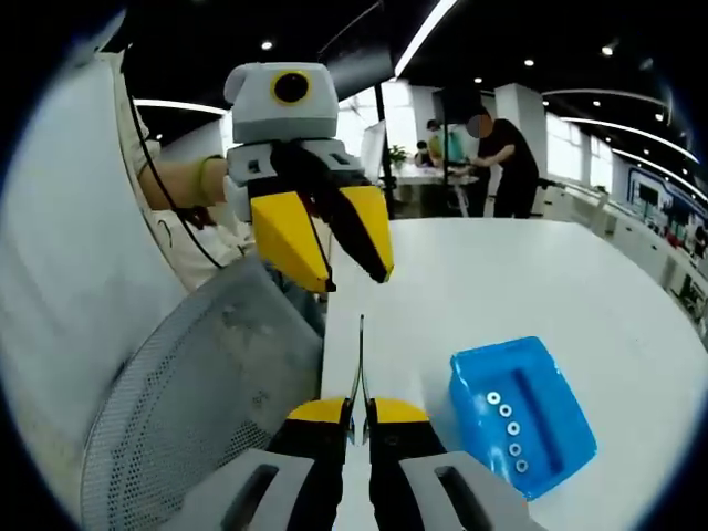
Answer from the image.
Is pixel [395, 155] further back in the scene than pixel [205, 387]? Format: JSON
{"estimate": true}
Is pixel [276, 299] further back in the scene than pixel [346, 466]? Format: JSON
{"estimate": true}
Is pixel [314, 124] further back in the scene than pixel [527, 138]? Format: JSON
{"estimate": false}
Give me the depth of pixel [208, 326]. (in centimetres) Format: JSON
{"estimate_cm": 18.9}
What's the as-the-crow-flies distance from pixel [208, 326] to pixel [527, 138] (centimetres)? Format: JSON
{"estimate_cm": 420.9}
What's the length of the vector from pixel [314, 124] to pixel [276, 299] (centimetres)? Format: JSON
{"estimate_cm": 20.5}
